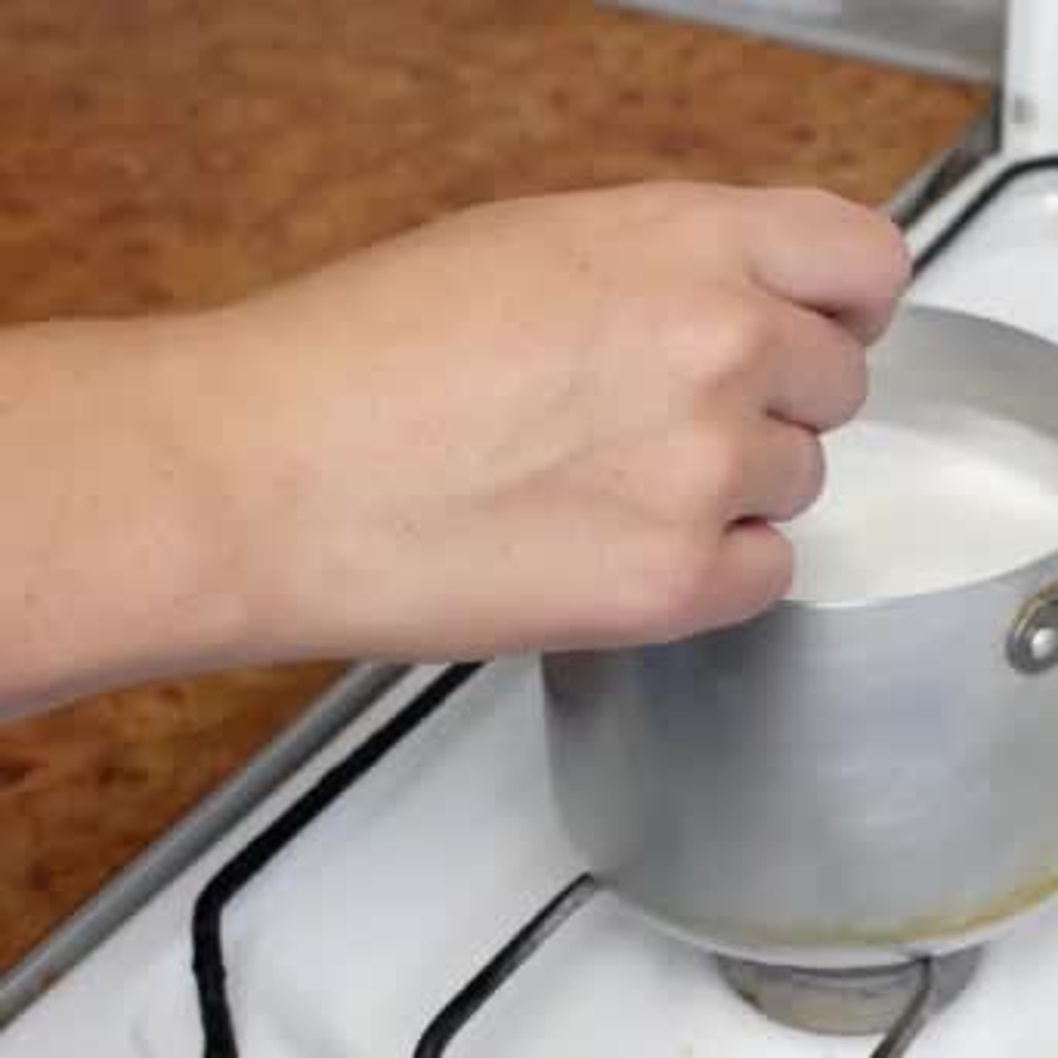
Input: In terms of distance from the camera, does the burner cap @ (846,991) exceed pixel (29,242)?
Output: No
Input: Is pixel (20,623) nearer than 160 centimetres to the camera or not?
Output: Yes
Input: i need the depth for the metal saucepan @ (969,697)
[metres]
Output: 0.849 metres
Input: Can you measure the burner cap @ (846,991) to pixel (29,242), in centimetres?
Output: 50.5 centimetres
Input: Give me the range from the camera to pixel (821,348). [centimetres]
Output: 85.5 centimetres
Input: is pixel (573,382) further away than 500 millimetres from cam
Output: Yes
